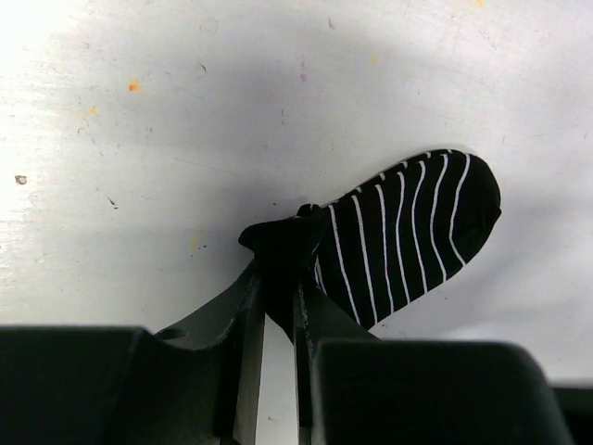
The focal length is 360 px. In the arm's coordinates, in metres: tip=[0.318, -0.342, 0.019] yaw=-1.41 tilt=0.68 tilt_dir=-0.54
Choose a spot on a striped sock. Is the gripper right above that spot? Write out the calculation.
Striped sock: at (409, 227)
Going straight down, the gripper lands at: (280, 267)
Offset right in the picture ≈ 0.070 m
Offset up in the picture ≈ 0.005 m
Picture right, in the arm's axes = (cos(yaw), sin(yaw)) = (cos(-1.41), sin(-1.41)) = (0.160, -0.987)
Picture up, in the arm's axes = (-sin(yaw), cos(yaw)) = (0.987, 0.160)
Move = offset right × picture right + offset up × picture up = 0.070 × (0.160, -0.987) + 0.005 × (0.987, 0.160) = (0.016, -0.068) m
Goal = tip + move = (0.318, -0.342) + (0.016, -0.068) = (0.334, -0.410) m
Length of the move = √(0.016² + (-0.068)²) = 0.070 m
Lined up (within 0.02 m)? 0.070 ≥ 0.02, so no
